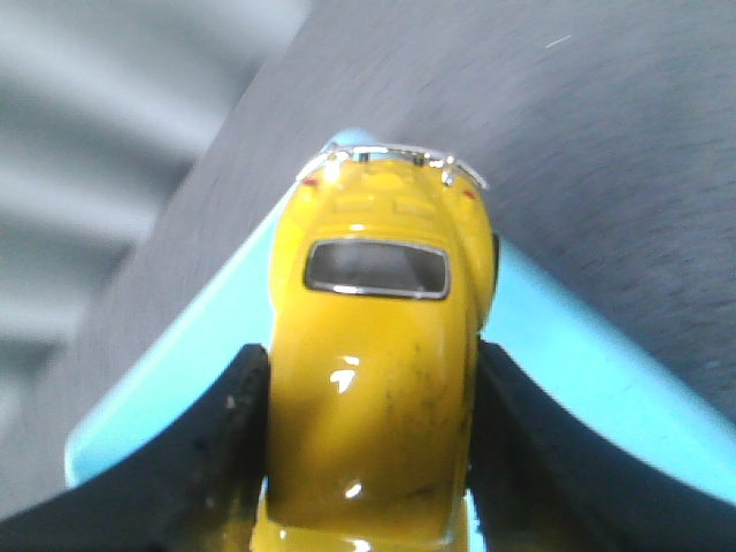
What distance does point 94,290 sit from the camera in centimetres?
48.5

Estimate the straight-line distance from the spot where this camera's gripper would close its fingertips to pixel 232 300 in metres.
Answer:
0.175

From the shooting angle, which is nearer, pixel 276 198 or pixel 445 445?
pixel 445 445

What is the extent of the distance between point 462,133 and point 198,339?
0.194 metres

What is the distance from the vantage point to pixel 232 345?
30.5 cm

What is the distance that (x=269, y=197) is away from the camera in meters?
0.405

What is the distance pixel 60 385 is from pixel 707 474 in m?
0.440

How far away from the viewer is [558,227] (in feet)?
1.001

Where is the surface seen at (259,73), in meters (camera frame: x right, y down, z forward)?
(-0.085, -0.139, 0.440)

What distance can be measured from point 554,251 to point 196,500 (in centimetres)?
26.9

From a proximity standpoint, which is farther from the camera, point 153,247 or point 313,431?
point 153,247

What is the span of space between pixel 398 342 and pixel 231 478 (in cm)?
3.5

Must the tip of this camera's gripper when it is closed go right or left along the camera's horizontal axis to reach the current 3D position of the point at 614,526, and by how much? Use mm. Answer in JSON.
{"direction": "right", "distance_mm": 23}

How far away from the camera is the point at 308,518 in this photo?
0.287 feet

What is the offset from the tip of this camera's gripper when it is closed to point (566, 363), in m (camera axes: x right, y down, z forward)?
(0.098, 0.022, 0.165)

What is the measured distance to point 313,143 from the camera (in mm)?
398

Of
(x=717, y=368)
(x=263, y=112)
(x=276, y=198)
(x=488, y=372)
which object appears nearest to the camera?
(x=488, y=372)

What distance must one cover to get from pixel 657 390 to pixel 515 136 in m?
0.154

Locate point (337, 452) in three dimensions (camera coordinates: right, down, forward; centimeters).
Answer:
(-0.5, 3.1, 8.7)

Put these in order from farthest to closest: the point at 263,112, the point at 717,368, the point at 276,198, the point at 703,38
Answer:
the point at 263,112 > the point at 276,198 > the point at 703,38 > the point at 717,368

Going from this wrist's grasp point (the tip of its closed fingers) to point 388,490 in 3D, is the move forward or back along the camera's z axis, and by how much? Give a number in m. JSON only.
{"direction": "back", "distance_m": 0.029}

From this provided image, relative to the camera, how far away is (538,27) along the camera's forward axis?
0.339 meters

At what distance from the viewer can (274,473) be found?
67 mm

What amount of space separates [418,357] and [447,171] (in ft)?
0.149

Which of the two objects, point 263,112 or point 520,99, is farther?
point 263,112

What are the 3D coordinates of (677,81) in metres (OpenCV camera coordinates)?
(0.160, -0.089, 0.296)

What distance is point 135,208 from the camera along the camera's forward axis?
0.464 metres
